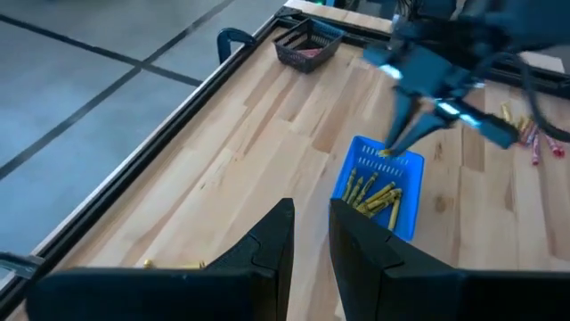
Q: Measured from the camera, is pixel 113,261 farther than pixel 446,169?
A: no
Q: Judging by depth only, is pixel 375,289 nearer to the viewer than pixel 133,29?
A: yes
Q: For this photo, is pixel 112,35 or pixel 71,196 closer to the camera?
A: Pixel 71,196, it seems.
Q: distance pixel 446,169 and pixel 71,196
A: Approximately 167.7cm.
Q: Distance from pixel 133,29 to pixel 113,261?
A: Around 272.1cm.
